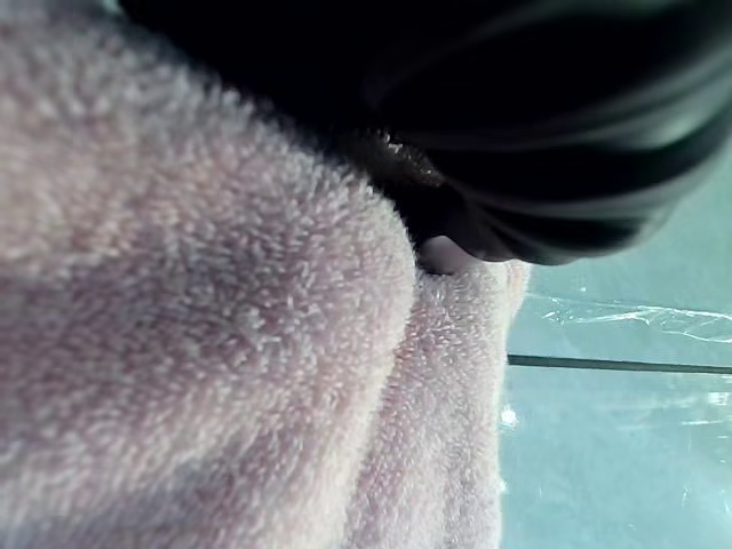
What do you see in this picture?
A close-up of a fuzzy, pale pink towel beside a glossy black ridged object, with a pale blue-green surface crossed by a thin dark line at the right.
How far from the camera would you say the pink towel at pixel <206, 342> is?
Roughly 7.8 centimetres.
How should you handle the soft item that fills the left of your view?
Pinch a fold of it firmly and lift slowly so it doesn't slip or snag.
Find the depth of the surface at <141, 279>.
Roughly 7.6 centimetres.
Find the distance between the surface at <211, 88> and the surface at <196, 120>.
Roughly 0.7 centimetres.
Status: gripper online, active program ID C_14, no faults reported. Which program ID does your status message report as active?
Program C_14
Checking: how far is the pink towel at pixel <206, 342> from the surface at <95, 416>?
Roughly 2.3 centimetres.
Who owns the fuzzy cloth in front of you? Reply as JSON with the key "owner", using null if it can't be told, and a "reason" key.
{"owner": null, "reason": "The photo can't show who owns the cloth."}
